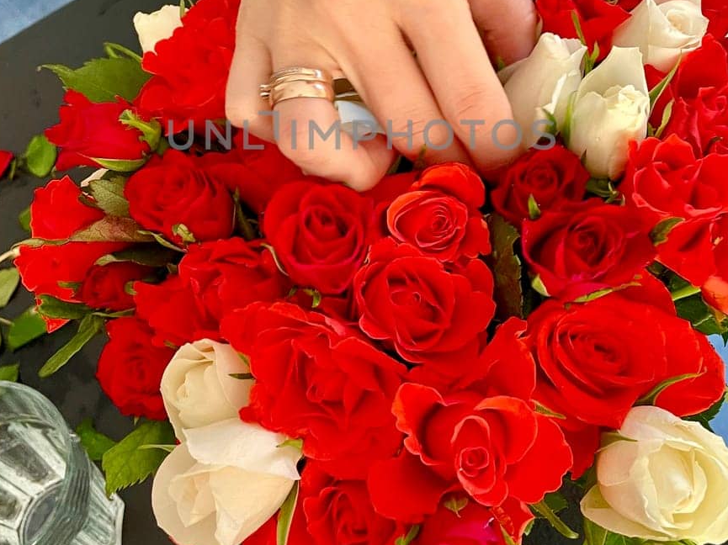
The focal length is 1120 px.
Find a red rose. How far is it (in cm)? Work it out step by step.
Pixel: (466, 453)
Edge pixels: (372, 464), (564, 443)
Apparent size = sqrt((564 - 372)^2 + (464 - 443)^2) = 193 px
Actual size ≈ 5.0 cm
Depth = focal length * actual size / apparent size = 1120 * 5.0 / 193 = 29.0 cm
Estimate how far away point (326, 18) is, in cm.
34.2
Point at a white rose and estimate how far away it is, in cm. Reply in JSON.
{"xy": [666, 482], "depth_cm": 29.4}
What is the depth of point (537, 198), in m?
0.316
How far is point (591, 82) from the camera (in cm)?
31.7
